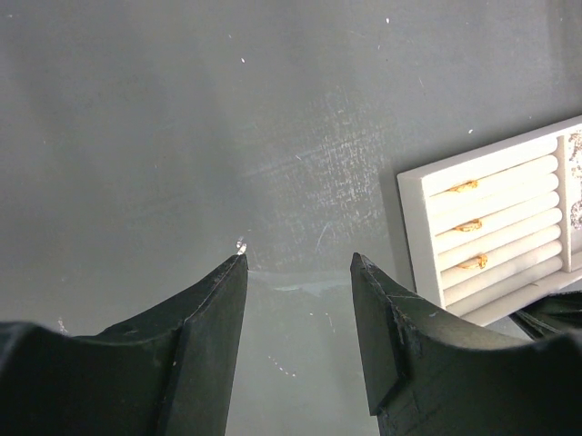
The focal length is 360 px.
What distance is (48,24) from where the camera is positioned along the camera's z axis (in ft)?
0.593

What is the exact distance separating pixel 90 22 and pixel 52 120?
5.6cm

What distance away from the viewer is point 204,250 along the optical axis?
8.93 inches

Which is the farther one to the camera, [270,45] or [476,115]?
[476,115]

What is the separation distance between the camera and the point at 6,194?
0.616ft

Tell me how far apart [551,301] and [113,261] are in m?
0.334

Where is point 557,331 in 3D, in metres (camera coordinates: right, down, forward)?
(0.194, 0.084, 0.260)

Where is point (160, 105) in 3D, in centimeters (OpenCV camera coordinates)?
(-7.8, -6.5, 20.4)

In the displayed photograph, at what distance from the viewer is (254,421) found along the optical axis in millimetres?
260

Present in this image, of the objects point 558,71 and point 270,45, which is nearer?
point 270,45

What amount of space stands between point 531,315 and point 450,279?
0.081 m

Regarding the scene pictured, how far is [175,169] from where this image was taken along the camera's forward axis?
21.3cm

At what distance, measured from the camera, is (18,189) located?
0.189 meters

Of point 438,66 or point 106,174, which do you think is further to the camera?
point 438,66

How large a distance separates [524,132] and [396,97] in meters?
0.129

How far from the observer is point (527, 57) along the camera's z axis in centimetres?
28.3

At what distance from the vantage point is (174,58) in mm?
202
